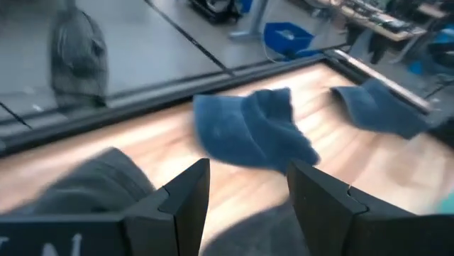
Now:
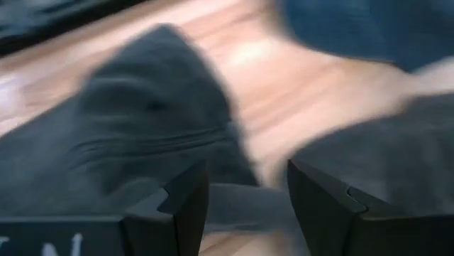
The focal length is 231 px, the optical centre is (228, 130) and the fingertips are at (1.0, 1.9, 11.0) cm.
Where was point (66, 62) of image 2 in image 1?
[18, 178]
